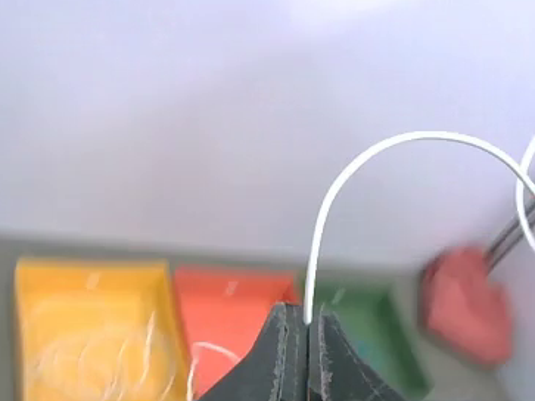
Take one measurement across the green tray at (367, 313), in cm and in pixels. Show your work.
Real span ≈ 20.1 cm
Edge pixels: (335, 282), (426, 376)
Span in pixels = √((426 - 335)² + (376 - 282)²) = 131 px
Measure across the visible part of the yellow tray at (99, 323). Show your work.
Real span ≈ 18.7 cm
Edge pixels: (19, 336), (180, 336)
Span in pixels = 180 - 19 = 161 px
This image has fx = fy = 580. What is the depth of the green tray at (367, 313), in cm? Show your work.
Distance from the camera = focal length · real span / span in pixels = 580 · 20.1 / 131 = 89.0 cm
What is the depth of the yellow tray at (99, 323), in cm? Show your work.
Distance from the camera = focal length · real span / span in pixels = 580 · 18.7 / 161 = 67.4 cm
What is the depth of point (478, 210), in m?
1.03
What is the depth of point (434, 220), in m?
1.03
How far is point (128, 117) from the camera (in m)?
0.69
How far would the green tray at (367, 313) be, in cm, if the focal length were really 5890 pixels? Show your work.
Distance from the camera = focal length · real span / span in pixels = 5890 · 20.1 / 131 = 903.7 cm
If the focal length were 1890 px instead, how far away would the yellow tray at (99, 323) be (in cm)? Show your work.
Distance from the camera = focal length · real span / span in pixels = 1890 · 18.7 / 161 = 219.5 cm
